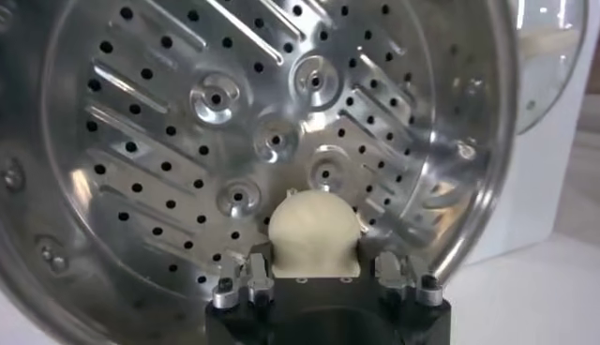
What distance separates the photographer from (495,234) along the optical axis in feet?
1.876

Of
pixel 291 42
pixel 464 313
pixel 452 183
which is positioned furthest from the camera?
pixel 464 313

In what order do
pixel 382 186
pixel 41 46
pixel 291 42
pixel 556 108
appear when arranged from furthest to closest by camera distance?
1. pixel 556 108
2. pixel 382 186
3. pixel 291 42
4. pixel 41 46

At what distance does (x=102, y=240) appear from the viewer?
0.207 metres

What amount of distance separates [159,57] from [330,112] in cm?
12.2

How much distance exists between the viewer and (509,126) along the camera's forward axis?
202 millimetres

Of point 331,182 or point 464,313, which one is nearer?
point 331,182

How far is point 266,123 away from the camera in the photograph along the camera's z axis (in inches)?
8.80

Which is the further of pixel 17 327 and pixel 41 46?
pixel 17 327

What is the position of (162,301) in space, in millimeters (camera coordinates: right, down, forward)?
(-104, 91, 228)

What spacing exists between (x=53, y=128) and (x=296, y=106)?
151 millimetres

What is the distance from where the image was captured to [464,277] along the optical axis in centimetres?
53.6

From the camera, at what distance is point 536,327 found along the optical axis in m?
0.426

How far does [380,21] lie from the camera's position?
22.6cm

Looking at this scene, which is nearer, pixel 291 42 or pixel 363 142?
pixel 291 42

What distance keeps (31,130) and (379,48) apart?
0.229 meters

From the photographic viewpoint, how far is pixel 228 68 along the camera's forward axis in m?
0.203

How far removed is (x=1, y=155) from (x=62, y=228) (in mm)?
51

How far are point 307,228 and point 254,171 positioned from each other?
0.058 meters

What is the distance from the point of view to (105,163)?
0.652ft

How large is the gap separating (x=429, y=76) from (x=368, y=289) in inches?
7.14

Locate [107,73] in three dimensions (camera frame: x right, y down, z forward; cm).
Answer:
(-11.6, -6.2, 18.2)

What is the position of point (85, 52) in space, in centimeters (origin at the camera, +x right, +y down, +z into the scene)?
(-12.4, -7.1, 17.4)
